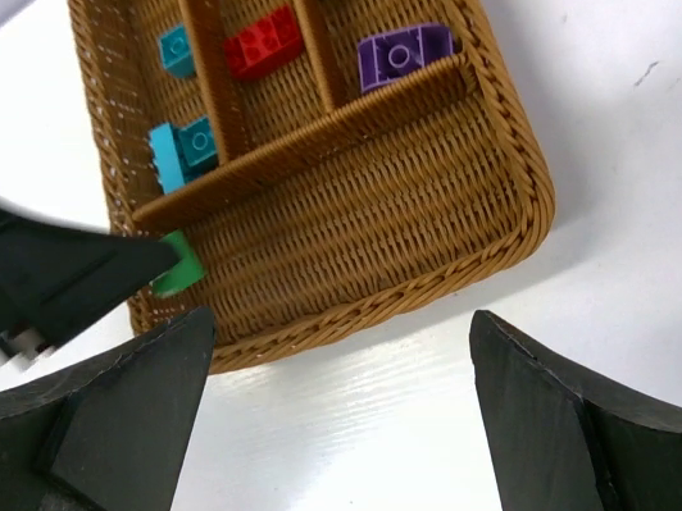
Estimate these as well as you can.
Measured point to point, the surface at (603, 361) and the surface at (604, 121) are 150 millimeters apart.
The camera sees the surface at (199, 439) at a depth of 404 millimeters.
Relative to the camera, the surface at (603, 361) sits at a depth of 296 millimeters.
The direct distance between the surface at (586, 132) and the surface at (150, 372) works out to 302 millimeters.
